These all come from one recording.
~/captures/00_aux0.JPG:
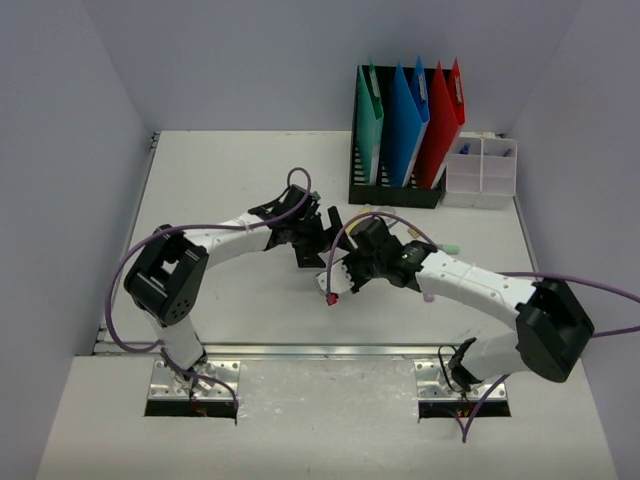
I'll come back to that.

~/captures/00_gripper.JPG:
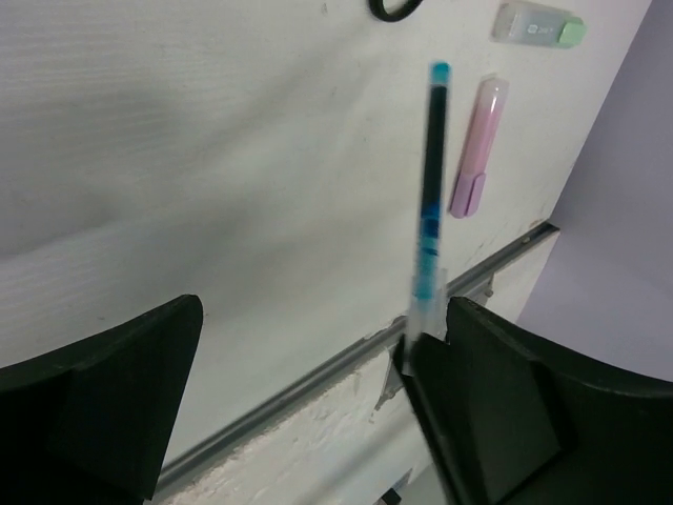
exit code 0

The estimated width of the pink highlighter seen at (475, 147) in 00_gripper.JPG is 0.9 inches.
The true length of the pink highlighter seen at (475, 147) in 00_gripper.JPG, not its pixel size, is 4.5 inches.
